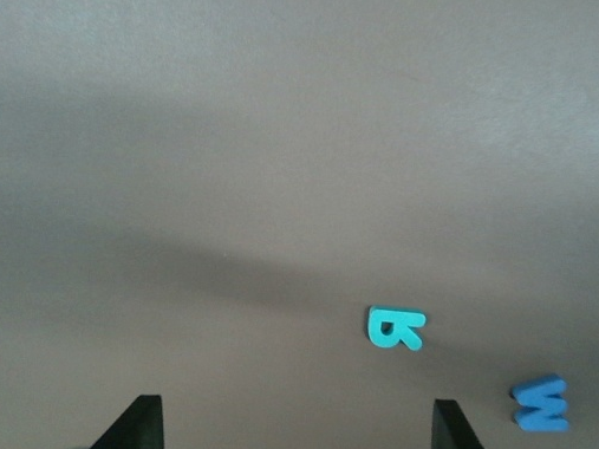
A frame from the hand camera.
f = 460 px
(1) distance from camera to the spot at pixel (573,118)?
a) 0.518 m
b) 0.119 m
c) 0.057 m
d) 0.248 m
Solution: d
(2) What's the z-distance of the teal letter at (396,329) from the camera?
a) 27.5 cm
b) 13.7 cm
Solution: a
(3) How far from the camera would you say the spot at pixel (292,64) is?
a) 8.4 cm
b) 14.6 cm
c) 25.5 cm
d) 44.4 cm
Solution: c
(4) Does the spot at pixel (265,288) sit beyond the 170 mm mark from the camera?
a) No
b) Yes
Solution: b
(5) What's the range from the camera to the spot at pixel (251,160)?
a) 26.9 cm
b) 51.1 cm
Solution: a
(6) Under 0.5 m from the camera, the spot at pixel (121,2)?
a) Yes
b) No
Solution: a
